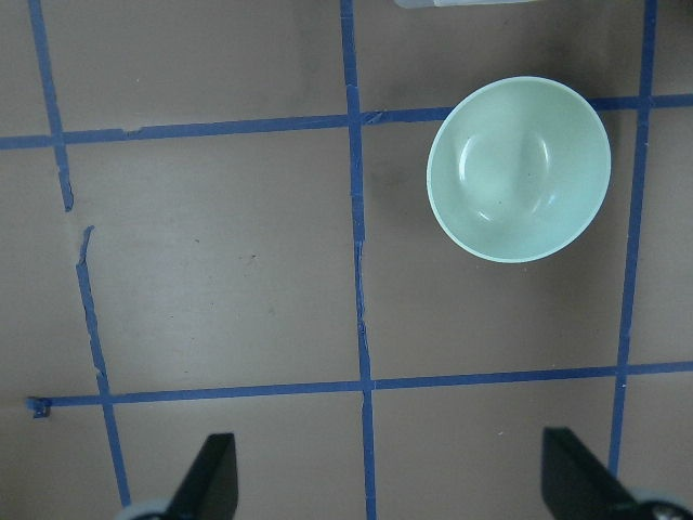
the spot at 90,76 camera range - 16.0 inches.
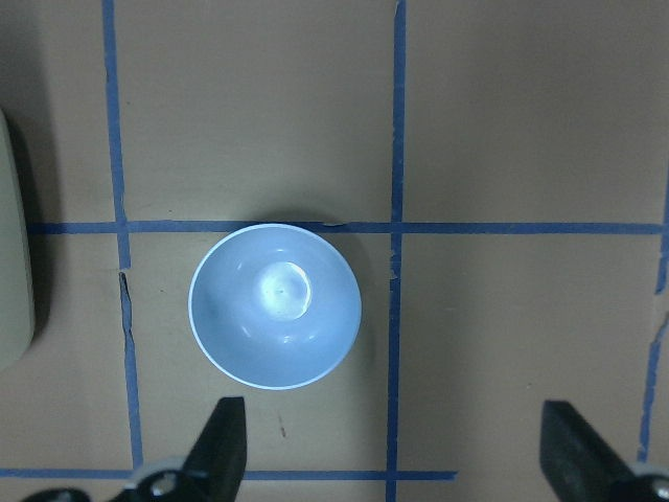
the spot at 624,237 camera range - 17.2 inches.
